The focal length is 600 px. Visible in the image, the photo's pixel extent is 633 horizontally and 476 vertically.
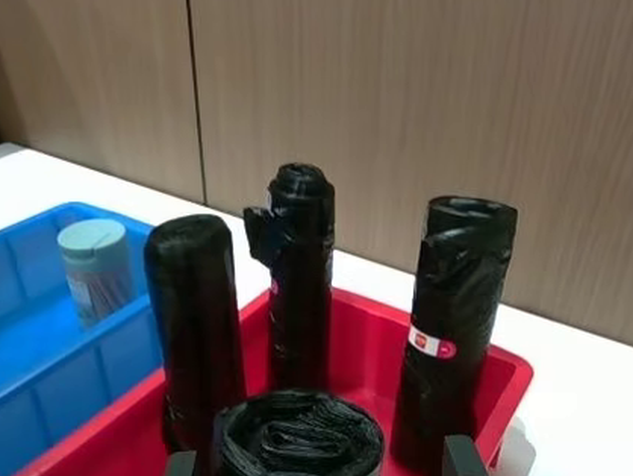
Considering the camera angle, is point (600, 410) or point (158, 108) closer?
point (600, 410)

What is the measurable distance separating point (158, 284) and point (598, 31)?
13.10 inches

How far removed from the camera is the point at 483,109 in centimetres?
46.9

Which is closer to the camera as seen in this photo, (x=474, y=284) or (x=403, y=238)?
(x=474, y=284)

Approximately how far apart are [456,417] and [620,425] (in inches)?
5.76

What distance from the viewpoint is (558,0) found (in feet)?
1.353

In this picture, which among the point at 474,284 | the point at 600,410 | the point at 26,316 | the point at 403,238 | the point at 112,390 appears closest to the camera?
the point at 474,284

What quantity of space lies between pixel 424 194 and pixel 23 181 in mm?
507

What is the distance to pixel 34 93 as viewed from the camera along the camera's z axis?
0.774 metres

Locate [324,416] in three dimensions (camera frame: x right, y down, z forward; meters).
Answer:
(0.003, 0.054, 0.177)

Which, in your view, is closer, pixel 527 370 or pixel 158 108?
pixel 527 370

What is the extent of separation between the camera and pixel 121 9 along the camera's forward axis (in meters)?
0.635

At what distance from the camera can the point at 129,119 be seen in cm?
69.7

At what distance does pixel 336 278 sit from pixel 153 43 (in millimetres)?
313

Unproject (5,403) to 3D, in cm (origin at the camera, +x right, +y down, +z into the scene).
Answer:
(-16.8, 8.9, 31.2)

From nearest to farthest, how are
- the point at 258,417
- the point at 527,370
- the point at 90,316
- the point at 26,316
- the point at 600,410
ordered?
1. the point at 258,417
2. the point at 527,370
3. the point at 600,410
4. the point at 90,316
5. the point at 26,316

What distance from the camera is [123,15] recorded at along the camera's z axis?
636 mm

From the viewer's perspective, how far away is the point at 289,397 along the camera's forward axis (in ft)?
0.598

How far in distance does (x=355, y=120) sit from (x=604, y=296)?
0.254 meters

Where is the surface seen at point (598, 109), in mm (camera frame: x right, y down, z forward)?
(198, -89, 424)

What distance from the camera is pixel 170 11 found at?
60.1 cm

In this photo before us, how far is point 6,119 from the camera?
0.833m

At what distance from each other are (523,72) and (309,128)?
200mm
